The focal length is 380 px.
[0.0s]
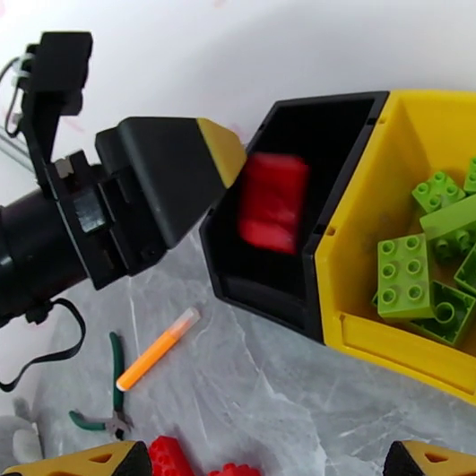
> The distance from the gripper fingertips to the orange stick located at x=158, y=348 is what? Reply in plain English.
About 31 cm straight-line.
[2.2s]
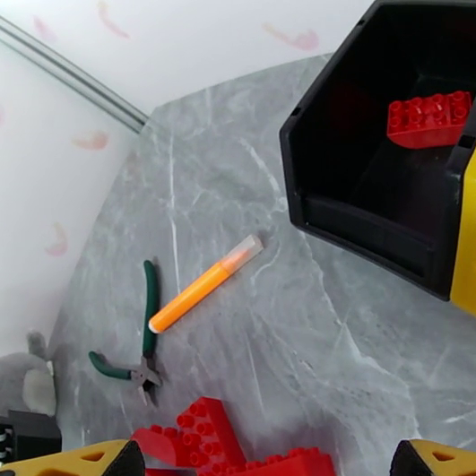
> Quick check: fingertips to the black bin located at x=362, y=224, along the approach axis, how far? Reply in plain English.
13 cm more.
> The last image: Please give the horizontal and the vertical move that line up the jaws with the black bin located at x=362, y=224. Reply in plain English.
You'd go 5 cm to the right and 2 cm up.
